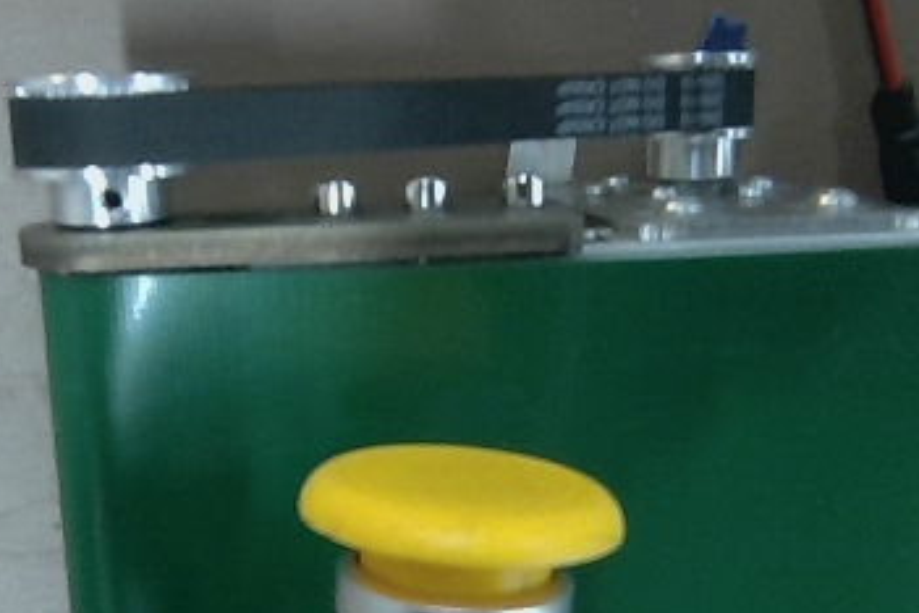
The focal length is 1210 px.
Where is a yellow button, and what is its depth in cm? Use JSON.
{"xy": [462, 506], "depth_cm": 14.0}
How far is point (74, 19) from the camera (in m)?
0.230
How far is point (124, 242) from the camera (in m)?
0.171
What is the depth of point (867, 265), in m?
0.182
